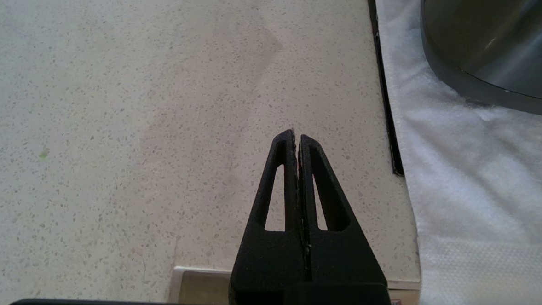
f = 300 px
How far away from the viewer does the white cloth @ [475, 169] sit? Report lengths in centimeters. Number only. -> 31
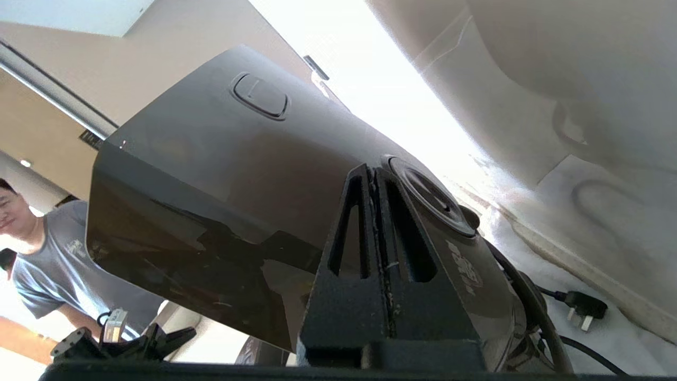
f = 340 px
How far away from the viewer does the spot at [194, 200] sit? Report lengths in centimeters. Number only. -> 12
